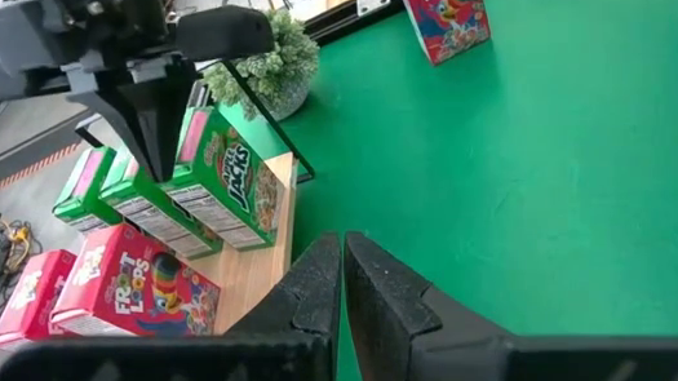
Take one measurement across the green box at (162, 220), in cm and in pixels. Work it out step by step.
Real size ≈ 12.1 cm
Opposite edges: (110, 169), (200, 256)
Size in the image = √((200 - 110)² + (256 - 169)²) = 125 px
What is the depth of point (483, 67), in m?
0.45
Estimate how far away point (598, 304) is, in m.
0.28
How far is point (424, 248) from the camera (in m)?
0.36
